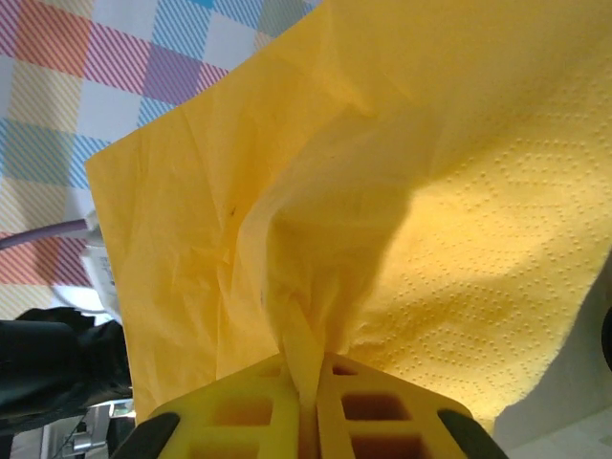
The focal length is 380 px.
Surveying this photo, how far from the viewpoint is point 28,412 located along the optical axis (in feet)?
0.719

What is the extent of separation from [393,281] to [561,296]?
0.048 metres

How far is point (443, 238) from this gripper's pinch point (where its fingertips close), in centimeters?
5.4

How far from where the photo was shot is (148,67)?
62.5cm

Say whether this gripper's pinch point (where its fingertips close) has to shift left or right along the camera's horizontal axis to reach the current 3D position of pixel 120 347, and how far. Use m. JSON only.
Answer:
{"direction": "left", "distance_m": 0.122}

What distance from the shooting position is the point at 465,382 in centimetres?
11.3

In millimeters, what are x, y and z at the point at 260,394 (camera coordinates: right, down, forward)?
(-8, 31, 70)

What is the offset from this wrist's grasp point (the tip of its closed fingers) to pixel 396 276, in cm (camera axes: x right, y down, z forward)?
(2.6, -2.2, 1.7)

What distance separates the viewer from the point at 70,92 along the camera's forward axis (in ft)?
1.898

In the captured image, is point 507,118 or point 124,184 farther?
point 124,184

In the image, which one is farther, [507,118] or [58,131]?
[58,131]

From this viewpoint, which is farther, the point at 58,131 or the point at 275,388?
the point at 58,131

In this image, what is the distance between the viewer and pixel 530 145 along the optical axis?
0.100 meters

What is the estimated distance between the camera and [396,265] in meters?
0.109

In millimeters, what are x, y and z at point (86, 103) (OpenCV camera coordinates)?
(-342, -202, 593)

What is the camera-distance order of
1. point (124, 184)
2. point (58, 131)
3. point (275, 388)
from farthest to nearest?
1. point (58, 131)
2. point (124, 184)
3. point (275, 388)

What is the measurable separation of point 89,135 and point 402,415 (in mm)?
678

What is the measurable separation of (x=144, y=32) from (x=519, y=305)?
2.254 feet

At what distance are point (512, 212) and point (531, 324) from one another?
0.034 meters

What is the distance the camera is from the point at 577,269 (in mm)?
105

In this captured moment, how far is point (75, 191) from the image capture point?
616mm

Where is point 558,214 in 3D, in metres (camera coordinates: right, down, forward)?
(0.071, -0.004, 0.102)

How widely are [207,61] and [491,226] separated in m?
0.679

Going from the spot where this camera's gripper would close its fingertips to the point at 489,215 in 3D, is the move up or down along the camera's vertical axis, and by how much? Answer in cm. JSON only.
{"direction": "up", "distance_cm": 3.9}

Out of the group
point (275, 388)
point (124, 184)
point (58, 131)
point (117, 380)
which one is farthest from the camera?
point (58, 131)

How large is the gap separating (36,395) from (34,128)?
500 mm

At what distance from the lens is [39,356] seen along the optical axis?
0.219m
